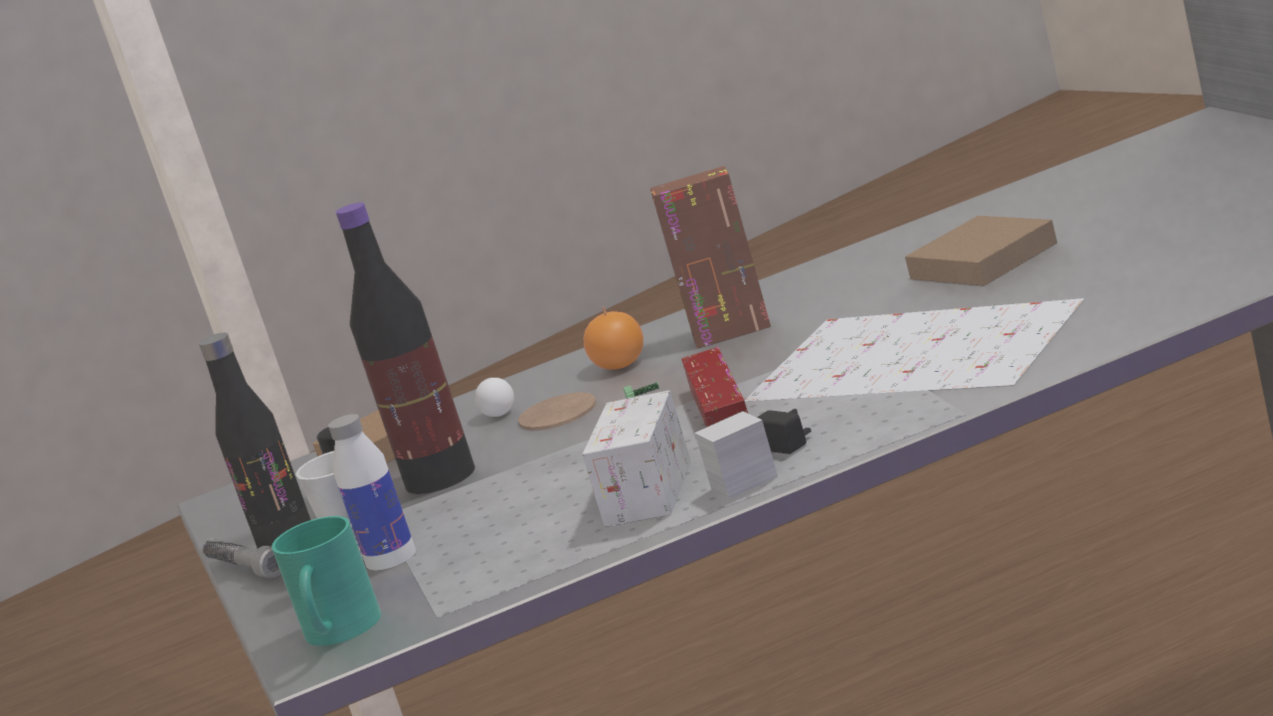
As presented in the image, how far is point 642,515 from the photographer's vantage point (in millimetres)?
2088

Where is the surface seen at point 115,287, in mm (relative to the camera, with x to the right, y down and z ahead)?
(-1181, -159, 5130)

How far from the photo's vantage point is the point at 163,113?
3.27m

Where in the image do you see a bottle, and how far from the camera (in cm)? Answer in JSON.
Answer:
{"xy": [252, 447], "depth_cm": 221.6}

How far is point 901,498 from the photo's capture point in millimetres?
4233

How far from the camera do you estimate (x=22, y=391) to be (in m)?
5.04

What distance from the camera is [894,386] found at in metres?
2.23

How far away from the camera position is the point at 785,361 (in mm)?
2383

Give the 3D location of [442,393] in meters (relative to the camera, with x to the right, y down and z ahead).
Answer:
(-0.198, 0.036, 2.299)

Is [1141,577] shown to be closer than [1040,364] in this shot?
No

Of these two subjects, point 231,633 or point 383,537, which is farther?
point 231,633

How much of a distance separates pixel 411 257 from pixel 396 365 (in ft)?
10.78

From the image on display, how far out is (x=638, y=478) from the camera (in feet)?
6.81

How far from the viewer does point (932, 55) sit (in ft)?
20.81

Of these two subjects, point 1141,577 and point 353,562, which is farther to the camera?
point 1141,577

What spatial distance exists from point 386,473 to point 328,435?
0.762 feet

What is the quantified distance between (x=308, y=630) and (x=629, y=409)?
369mm

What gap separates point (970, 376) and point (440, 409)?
53.4 cm

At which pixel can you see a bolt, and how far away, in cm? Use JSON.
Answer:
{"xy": [639, 391], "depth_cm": 239.3}
